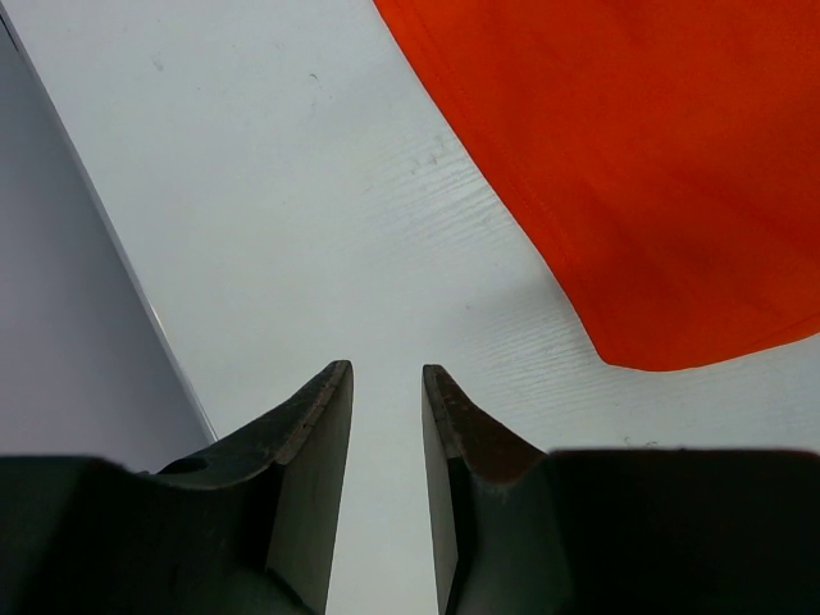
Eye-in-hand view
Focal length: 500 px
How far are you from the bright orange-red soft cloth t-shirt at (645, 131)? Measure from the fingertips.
Approx. 16.3 centimetres.
